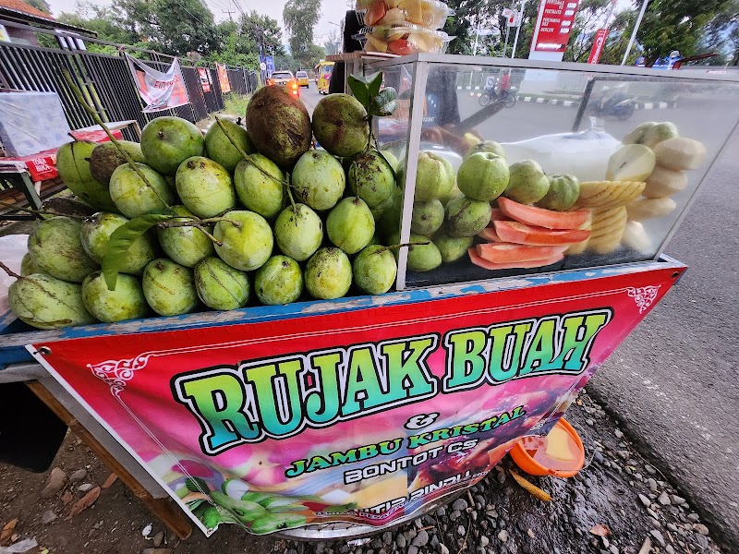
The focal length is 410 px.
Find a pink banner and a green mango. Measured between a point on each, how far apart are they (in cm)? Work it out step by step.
Pink banner: at (352, 399), depth ≈ 57.4 cm
Green mango: at (82, 174), depth ≈ 51.5 cm
Gap across the image ≈ 44.8 cm
Depth gap = 57.4 - 51.5 = 5.9 cm
Total distance = √(gap across the image² + depth gap²) = √(44.8² + 5.9²) = 45.2 cm
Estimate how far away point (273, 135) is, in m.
0.488
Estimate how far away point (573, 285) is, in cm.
60.1
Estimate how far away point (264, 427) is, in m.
0.564
